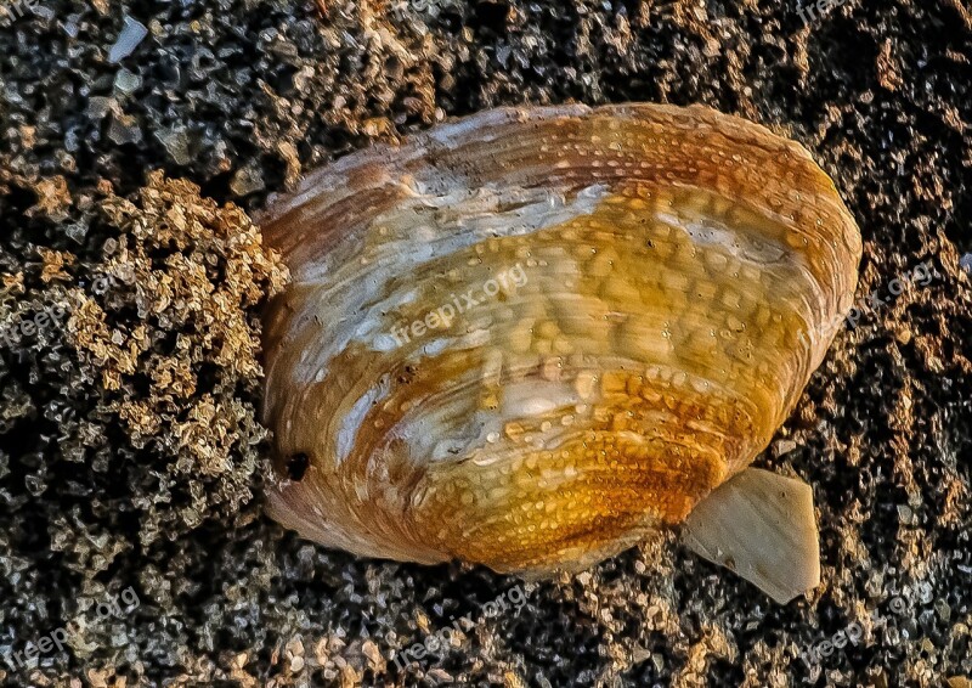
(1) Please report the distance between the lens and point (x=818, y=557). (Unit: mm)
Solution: 91 millimeters
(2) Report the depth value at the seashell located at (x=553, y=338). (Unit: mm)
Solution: 79 millimeters
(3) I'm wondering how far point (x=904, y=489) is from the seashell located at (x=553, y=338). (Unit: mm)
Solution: 32 millimeters
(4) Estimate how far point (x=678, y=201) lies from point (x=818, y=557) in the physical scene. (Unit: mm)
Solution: 28 millimeters
